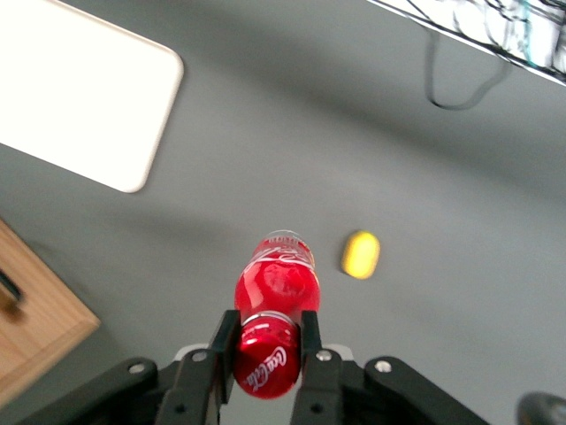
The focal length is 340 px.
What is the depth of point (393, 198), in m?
0.63
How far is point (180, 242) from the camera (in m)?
0.64
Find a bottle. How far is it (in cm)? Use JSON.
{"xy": [273, 301], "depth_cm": 15.9}
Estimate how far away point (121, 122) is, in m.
0.61
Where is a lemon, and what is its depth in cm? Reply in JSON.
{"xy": [359, 254], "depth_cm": 60.1}
